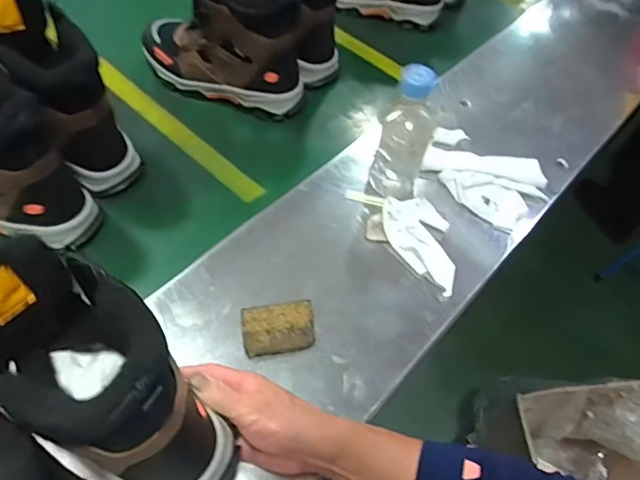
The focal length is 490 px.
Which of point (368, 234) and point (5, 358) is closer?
point (5, 358)

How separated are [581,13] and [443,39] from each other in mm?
311

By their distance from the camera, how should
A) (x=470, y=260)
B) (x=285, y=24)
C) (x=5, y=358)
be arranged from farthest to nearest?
1. (x=285, y=24)
2. (x=470, y=260)
3. (x=5, y=358)

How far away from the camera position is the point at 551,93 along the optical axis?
79.6cm

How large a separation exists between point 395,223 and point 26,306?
0.375 meters

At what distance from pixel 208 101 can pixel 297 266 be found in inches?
12.23

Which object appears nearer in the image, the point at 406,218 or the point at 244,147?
the point at 406,218

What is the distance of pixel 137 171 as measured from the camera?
60.6 centimetres

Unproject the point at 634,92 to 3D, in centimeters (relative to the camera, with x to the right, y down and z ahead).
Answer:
(73.6, -34.5, 113.8)

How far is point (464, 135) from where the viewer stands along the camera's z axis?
25.82 inches

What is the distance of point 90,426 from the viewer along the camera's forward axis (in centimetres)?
25.0

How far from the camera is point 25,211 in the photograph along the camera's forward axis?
49.1cm

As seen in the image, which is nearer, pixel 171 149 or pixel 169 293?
pixel 169 293

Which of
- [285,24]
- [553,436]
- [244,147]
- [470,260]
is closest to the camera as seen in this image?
[470,260]

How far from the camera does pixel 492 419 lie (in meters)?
0.971

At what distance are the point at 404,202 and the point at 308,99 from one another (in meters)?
0.246

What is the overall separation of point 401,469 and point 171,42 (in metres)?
0.622

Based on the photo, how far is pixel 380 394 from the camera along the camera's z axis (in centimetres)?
46.4

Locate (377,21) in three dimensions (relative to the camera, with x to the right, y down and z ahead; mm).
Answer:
(102, -390, 867)

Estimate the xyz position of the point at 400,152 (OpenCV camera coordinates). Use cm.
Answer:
(8.5, -9.3, 51.6)

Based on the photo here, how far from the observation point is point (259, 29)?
1.934 feet

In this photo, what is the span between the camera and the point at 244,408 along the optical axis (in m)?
0.371

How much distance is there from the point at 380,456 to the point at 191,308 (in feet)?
0.773
